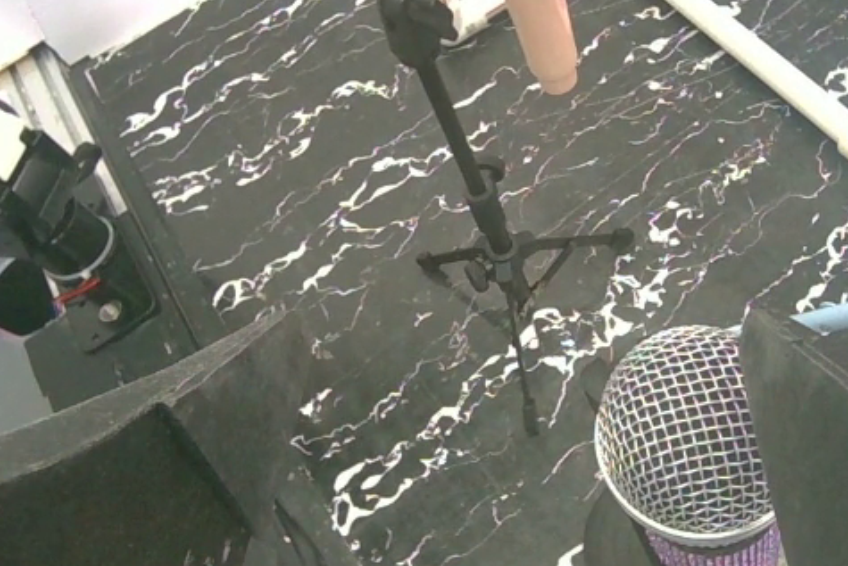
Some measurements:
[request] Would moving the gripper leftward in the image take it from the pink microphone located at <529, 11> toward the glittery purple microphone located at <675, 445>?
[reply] No
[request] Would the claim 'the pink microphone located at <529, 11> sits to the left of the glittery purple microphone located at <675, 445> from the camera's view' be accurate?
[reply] Yes
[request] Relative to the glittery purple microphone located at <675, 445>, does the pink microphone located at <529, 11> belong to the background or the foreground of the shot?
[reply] The background
